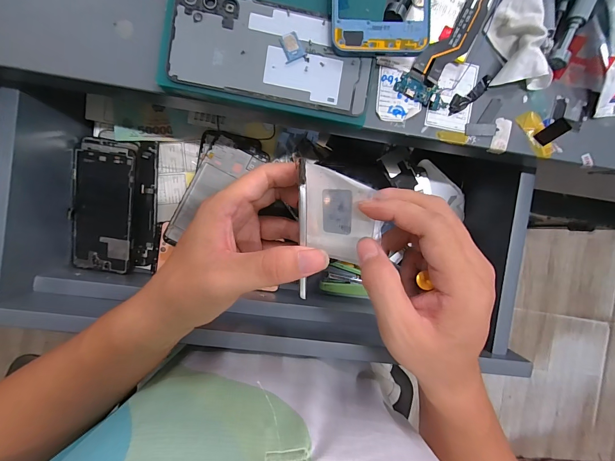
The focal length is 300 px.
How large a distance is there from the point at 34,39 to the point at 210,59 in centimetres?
14.5

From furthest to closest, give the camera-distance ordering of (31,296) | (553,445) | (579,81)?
(553,445)
(31,296)
(579,81)

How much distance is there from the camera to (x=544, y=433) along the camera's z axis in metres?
1.06

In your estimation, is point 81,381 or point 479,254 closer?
point 479,254

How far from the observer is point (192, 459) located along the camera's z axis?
0.602ft

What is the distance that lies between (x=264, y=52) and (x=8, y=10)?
0.666 feet

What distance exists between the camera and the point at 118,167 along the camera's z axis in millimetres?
364

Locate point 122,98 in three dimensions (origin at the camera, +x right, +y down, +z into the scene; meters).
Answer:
(-0.220, -0.157, 0.359)

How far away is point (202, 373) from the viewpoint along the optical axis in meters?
0.27

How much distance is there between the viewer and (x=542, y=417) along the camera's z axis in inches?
41.83

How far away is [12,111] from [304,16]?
28.0 cm

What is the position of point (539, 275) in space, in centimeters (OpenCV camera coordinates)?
(82.5, 16.1, 107.6)

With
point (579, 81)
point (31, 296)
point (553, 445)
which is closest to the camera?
point (579, 81)

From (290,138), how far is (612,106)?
0.33 m

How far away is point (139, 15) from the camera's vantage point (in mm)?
241

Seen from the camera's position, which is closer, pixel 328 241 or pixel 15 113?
pixel 328 241

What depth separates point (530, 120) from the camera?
27.4 centimetres

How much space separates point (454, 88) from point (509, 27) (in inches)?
2.59

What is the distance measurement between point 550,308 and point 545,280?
9.9 cm

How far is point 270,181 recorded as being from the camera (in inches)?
9.13

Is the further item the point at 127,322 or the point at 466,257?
the point at 127,322

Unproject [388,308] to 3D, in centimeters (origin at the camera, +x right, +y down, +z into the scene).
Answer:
(5.1, 5.0, 19.2)

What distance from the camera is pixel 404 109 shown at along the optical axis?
264 mm
